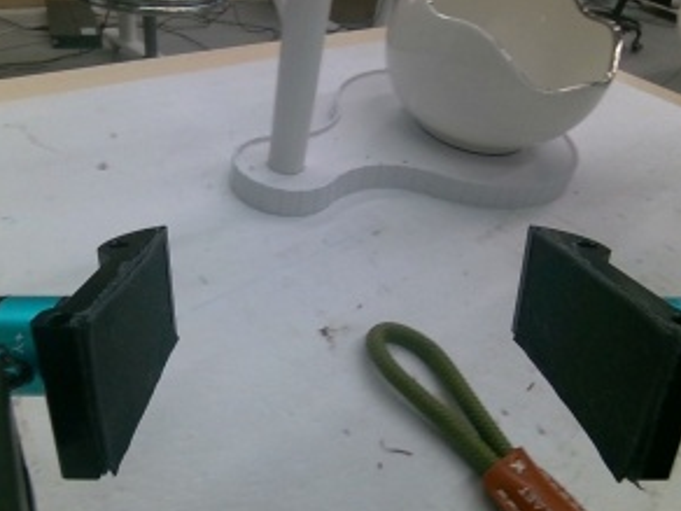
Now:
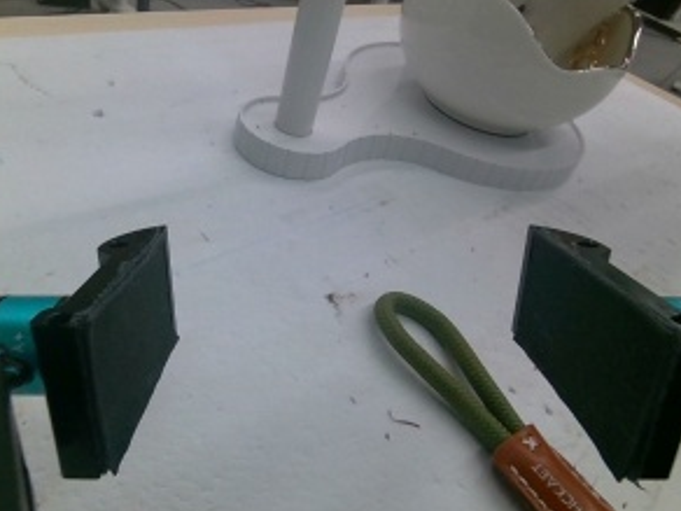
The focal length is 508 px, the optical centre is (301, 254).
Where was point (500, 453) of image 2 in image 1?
[489, 478]
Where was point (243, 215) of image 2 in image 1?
[240, 256]
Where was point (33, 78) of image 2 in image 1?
[41, 137]
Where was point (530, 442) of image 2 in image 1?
[518, 465]
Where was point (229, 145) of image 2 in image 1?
[226, 187]
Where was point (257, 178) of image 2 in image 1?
[253, 218]
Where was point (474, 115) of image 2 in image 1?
[463, 138]
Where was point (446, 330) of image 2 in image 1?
[437, 357]
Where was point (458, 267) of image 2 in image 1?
[450, 291]
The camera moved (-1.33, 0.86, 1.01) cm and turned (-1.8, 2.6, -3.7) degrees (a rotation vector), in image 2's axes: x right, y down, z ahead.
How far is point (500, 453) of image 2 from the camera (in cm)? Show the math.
In image 1: (489, 478)
Lens distortion: small
Without the rotation = (489, 478) rotated by (1.8, -2.6, 3.7) degrees = (447, 467)
Disparity in x = 447 - 500 = -53 px
Pixels from centre = 447 - 301 = 146 px
Depth = (focal length * move right - pixels from centre * move ahead) / disparity = (508 * (-1.33) - 146 * 1.01) / (-53) = (-675.64 - 147.46) / (-53) = -823.1 / (-53) = 15.5 cm
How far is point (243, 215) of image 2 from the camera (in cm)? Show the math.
In image 1: (240, 256)
Lens distortion: small
Without the rotation = (240, 256) rotated by (1.8, -2.6, 3.7) degrees = (217, 235)
Disparity in x = 217 - 243 = -26 px
Pixels from centre = 217 - 301 = -84 px
Depth = (focal length * move right - pixels from centre * move ahead) / disparity = (508 * (-1.33) - (-84) * 1.01) / (-26) = (-675.64 - (-84.84)) / (-26) = -590.8 / (-26) = 22.7 cm
